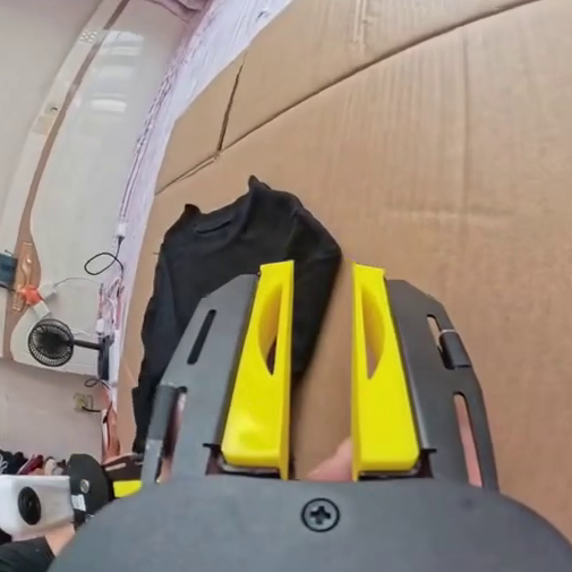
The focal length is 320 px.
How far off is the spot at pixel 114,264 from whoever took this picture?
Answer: 1.66 m
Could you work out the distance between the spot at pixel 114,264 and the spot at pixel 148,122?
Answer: 0.91 m
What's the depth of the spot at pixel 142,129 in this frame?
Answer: 1.82 m
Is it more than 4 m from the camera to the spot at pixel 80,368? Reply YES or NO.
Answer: NO
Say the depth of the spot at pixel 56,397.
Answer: 1.68 m
